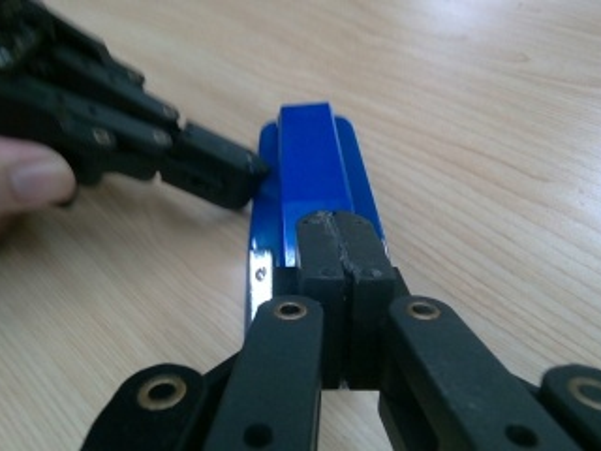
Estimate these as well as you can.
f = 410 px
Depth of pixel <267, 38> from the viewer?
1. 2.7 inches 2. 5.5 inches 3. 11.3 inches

3. 11.3 inches

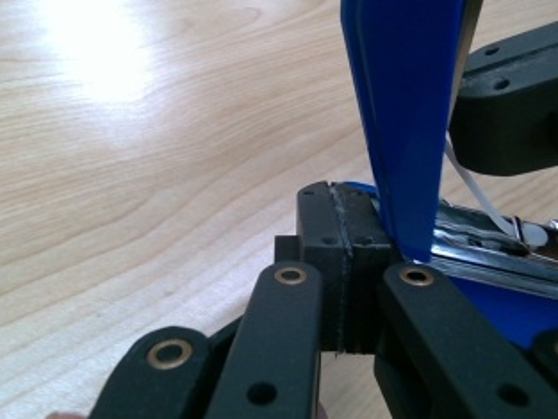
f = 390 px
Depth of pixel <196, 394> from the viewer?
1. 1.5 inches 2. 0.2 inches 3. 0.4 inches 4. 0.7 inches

1. 1.5 inches

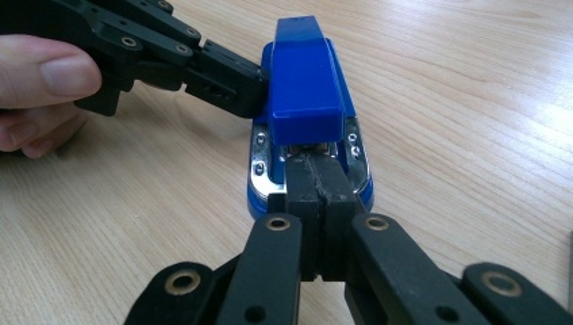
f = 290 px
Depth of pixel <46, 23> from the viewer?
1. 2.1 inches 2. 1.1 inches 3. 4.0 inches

3. 4.0 inches

